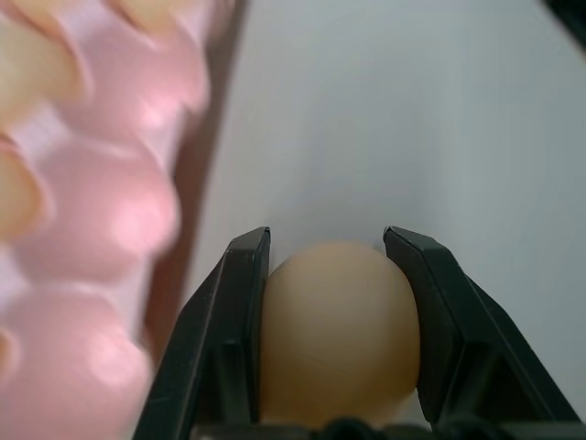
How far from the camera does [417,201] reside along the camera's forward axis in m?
0.11

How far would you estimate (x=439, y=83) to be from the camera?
5.13 inches

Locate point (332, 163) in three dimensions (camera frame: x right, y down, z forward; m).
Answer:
(0.014, -0.020, 0.126)

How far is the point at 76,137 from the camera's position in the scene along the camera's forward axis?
10.9 centimetres

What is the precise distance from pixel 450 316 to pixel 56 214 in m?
0.11

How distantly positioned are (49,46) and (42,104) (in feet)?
0.07

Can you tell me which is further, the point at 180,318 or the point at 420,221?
the point at 420,221

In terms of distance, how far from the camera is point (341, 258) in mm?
83

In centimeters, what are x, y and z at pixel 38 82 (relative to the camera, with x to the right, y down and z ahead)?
(-8.2, -4.5, 11.4)

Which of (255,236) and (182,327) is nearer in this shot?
(182,327)

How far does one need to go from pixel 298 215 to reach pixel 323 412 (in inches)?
2.54

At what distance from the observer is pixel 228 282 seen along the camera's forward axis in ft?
0.23

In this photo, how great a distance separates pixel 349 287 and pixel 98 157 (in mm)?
88

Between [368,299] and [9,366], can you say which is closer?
[368,299]

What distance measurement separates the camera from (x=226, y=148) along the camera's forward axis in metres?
0.14

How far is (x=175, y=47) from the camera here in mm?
117

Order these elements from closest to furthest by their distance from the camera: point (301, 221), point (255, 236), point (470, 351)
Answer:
1. point (470, 351)
2. point (255, 236)
3. point (301, 221)

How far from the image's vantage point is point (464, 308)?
65mm

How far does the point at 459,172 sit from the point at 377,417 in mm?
81

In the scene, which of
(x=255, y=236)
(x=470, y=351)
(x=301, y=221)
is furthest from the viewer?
(x=301, y=221)

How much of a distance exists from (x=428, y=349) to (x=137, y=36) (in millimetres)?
130

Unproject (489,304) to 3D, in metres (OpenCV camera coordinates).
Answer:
(0.036, 0.015, 0.066)

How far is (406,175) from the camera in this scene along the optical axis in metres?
0.12
